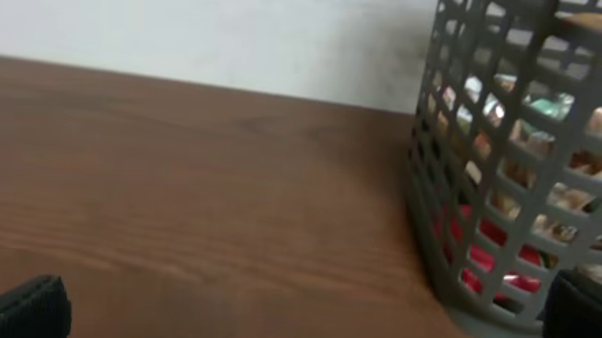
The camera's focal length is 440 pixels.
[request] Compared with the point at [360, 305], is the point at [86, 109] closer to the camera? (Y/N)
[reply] N.
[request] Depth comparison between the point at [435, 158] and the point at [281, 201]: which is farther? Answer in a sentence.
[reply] Depth comparison of the point at [435, 158] and the point at [281, 201]: the farther is the point at [281, 201].
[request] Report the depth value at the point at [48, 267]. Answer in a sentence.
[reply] The point at [48, 267] appears at a camera distance of 12 inches.
